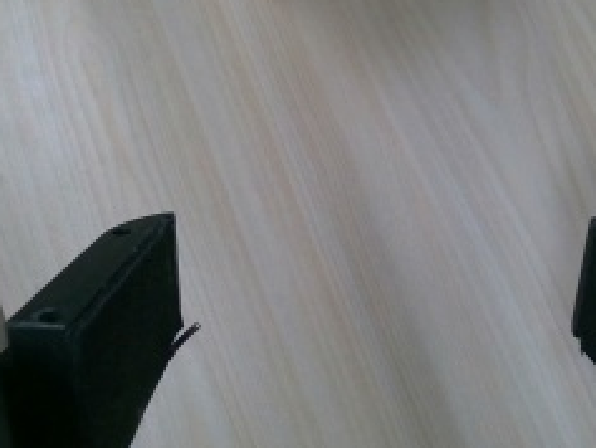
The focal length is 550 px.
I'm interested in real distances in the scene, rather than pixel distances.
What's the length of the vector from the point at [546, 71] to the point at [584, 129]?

3 cm.

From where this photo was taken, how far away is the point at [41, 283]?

24 cm.

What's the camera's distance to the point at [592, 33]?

25 cm.

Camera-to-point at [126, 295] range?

8 cm.

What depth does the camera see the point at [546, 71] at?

25 cm.

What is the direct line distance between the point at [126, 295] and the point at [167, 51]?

19 cm.

